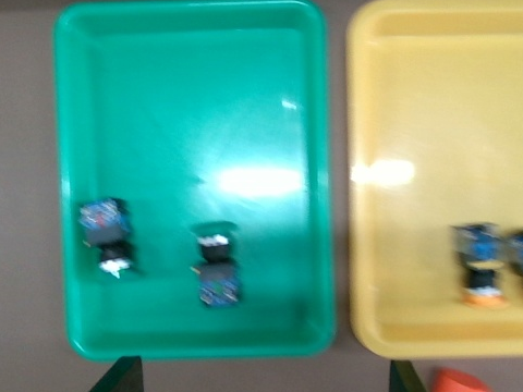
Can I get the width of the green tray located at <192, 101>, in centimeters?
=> 25.0
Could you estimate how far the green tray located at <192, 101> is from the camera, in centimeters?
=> 41.3
